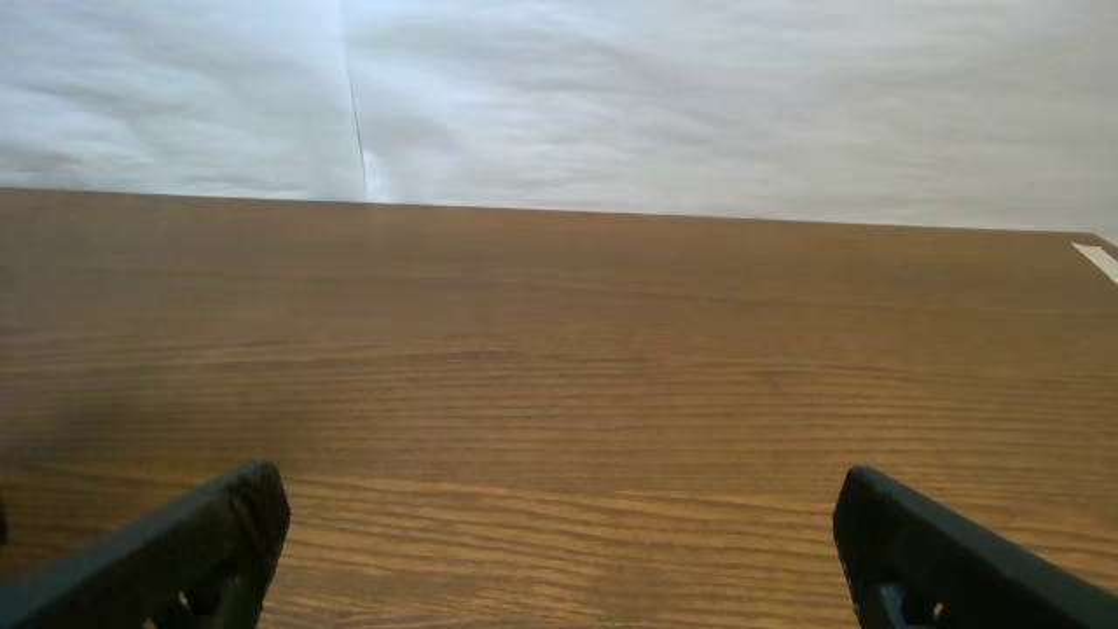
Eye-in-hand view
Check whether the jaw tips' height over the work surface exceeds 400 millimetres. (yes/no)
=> No
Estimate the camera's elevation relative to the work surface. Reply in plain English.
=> It's 250 millimetres up.
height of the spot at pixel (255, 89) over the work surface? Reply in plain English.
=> Its height is 116 millimetres.
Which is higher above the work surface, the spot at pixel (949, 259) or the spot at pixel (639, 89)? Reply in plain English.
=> It's the spot at pixel (639, 89).
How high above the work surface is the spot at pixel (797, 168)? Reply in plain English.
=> Its height is 59 millimetres.
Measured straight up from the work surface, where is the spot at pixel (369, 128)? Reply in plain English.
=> It's 81 millimetres up.
